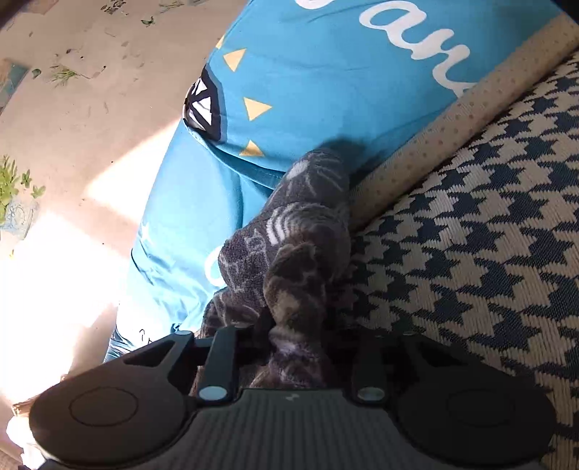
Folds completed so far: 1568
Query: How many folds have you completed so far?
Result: 1568 folds
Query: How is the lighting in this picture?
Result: It's unevenly lit, with a very bright, washed-out patch on the left side.
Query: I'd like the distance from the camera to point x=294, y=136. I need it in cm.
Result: About 18.9 cm.
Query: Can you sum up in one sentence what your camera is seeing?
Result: My black gripper is up against a bunched dark grey patterned cloth, which lies on a surface with a houndstooth pattern and a tan edge, next to bright blue printed fabric.
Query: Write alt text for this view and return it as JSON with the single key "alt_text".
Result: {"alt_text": "A black robot gripper at a crumpled dark grey patterned cloth, with blue printed fabric and a houndstooth-patterned surface behind it."}
